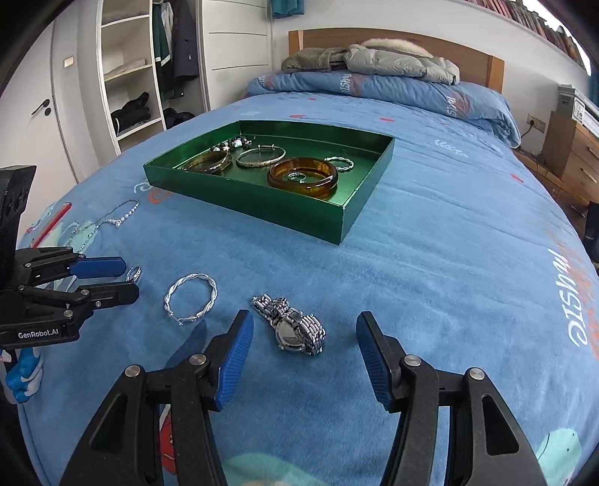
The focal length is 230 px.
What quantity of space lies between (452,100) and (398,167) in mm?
952

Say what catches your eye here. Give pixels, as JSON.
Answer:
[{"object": "amber bangle", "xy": [303, 178]}]

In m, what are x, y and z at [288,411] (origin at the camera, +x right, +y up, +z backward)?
(-0.008, -0.077, -0.094)

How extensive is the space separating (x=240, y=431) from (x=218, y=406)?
0.045m

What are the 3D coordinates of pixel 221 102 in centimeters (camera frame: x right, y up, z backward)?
(-58.1, 105.9, -126.9)

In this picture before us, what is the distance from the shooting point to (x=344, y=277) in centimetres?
15.2

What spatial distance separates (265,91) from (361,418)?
4.856ft

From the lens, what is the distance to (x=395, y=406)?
0.202 ft

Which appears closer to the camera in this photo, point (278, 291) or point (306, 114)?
point (278, 291)

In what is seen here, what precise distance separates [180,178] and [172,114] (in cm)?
145.7

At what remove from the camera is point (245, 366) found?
11.1 centimetres

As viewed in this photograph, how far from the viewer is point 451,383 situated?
63 mm

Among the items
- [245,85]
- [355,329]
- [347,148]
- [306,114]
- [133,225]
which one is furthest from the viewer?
[245,85]

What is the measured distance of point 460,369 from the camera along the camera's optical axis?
0.328ft

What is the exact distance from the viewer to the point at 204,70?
1019 millimetres

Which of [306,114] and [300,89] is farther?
[300,89]

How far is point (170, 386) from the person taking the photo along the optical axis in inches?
2.44

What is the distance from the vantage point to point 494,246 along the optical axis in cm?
17.3
